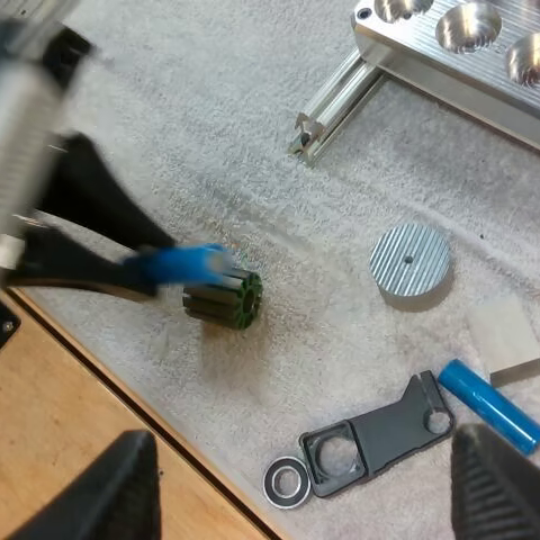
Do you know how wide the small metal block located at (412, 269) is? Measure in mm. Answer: I'd say 49 millimetres.
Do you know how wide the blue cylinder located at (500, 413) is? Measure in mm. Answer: I'd say 17 millimetres.
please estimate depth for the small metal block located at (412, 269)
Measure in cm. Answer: About 42.3 centimetres from the camera.
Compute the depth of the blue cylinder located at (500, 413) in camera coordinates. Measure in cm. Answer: Close to 38.9 centimetres.
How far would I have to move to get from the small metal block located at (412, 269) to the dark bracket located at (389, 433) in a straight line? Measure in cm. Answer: Approximately 10.0 centimetres.
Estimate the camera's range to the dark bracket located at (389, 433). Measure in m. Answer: Maybe 0.405 metres.
